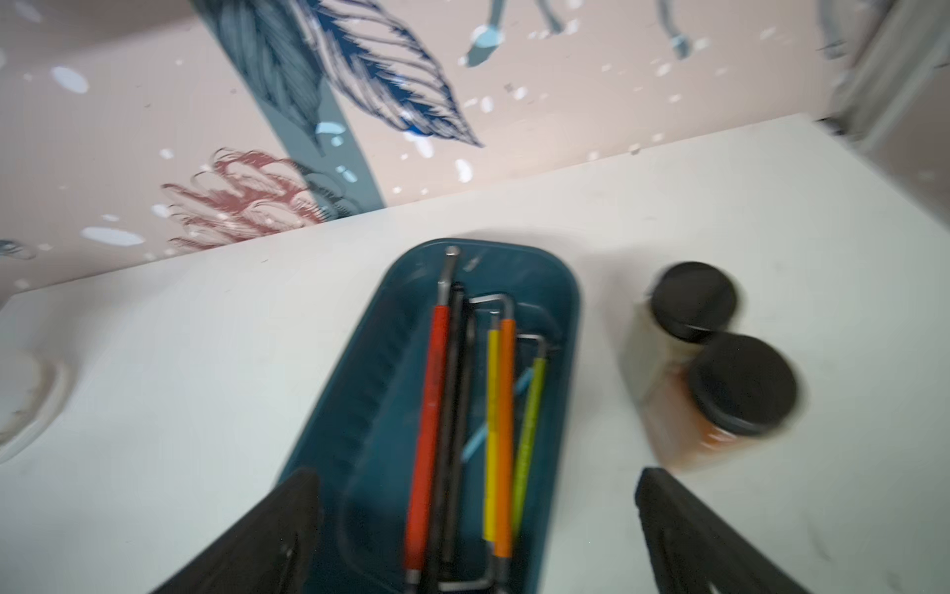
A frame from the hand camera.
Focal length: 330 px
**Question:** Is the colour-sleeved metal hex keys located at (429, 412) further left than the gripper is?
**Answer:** yes

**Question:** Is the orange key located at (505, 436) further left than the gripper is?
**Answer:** no

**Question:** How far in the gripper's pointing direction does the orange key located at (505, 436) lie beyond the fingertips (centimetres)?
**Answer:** About 11.0 centimetres, forward only.

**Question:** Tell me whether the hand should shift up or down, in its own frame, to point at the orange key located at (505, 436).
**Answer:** For pointing at the orange key located at (505, 436), the required vertical shift in the gripper's own frame is down.

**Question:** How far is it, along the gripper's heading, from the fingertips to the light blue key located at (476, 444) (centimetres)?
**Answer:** 11.7 centimetres ahead.

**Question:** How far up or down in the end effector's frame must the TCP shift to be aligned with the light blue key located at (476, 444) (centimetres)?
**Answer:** For the arm to point straight at the light blue key located at (476, 444), its up/down shift in the gripper's frame is 12.0 centimetres down.

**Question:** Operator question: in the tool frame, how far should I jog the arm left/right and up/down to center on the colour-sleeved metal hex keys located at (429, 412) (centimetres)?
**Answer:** Shift 3.5 centimetres to the left and 9.6 centimetres down.

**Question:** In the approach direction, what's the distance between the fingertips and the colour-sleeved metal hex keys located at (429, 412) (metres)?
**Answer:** 0.123 metres in the pointing direction.

